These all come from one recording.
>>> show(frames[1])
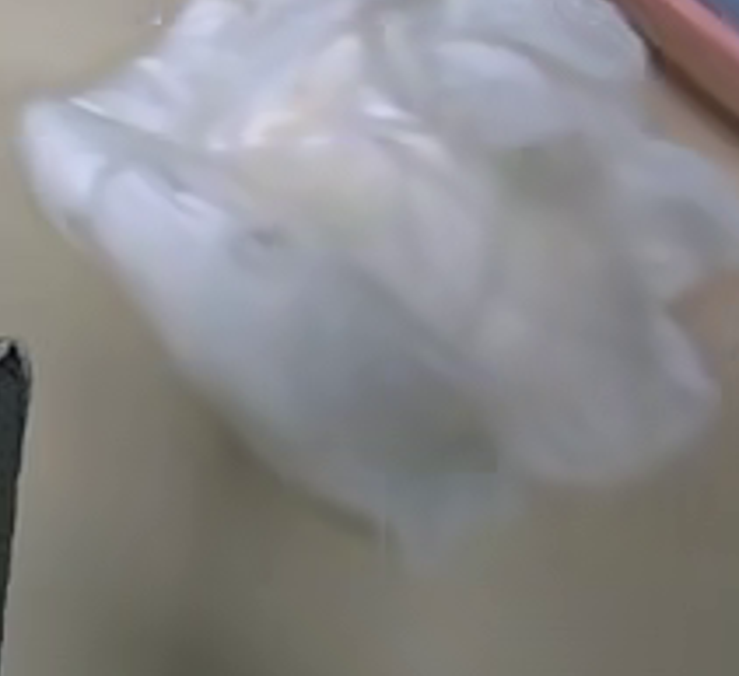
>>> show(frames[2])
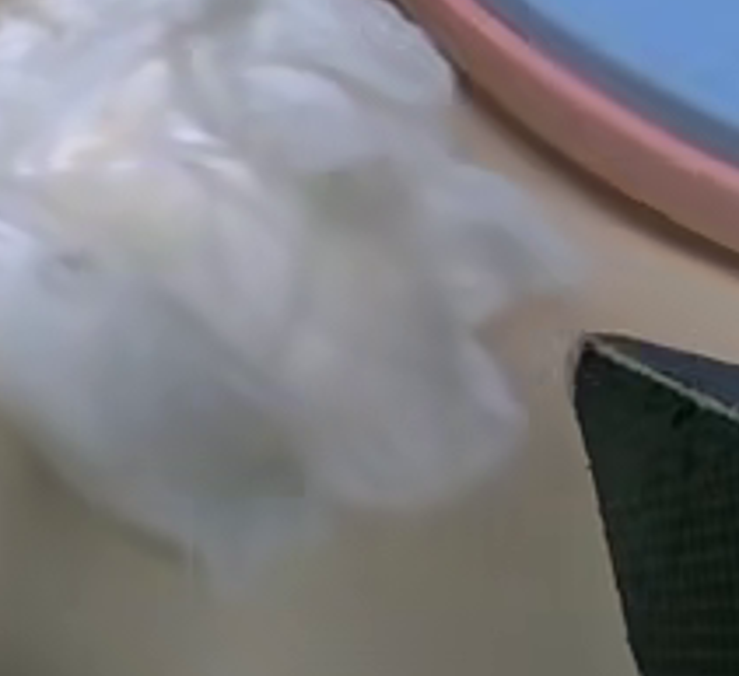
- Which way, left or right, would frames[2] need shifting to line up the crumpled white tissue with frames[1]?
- Right.
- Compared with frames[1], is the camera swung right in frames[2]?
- Yes.
